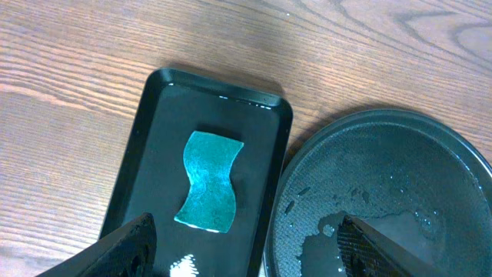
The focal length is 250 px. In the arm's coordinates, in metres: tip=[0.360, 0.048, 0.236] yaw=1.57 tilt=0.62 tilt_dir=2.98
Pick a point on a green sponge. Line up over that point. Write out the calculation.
Green sponge: pixel (207, 211)
Where the gripper would land: (226, 192)
Error right in the picture ≈ -0.021 m
Error up in the picture ≈ -0.024 m
Picture right, in the arm's axes = (cos(yaw), sin(yaw)) = (cos(1.57), sin(1.57)) = (0.001, 1.000)
Picture up, in the arm's axes = (-sin(yaw), cos(yaw)) = (-1.000, 0.001)
Move = error right × picture right + error up × picture up = -0.021 × (0.001, 1.000) + (-0.024) × (-1.000, 0.001) = (0.024, -0.021) m
New position = tip + move = (0.360, 0.048) + (0.024, -0.021) = (0.384, 0.027) m
Distance to move = √(0.024² + (-0.021)²) = 0.032 m
Lined up before moving (within 0.02 m)? 0.032 ≥ 0.02, so no
